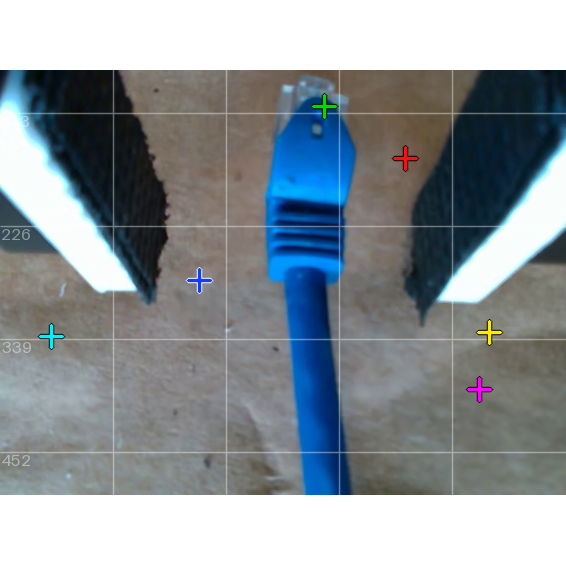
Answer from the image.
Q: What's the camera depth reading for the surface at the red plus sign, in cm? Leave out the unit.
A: 10.3
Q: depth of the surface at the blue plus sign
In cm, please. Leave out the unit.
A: 9.7
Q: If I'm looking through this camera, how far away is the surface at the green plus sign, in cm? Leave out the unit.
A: 8.9
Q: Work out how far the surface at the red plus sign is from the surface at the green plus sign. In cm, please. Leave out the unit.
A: 2.2
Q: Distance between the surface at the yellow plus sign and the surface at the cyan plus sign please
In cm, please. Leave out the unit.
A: 7.5
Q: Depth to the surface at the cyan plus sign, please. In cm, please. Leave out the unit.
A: 9.5
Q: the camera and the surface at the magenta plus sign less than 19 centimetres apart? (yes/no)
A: yes
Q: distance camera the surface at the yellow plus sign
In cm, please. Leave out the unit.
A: 9.1
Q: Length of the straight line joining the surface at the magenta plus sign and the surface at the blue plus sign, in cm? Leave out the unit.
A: 5.1
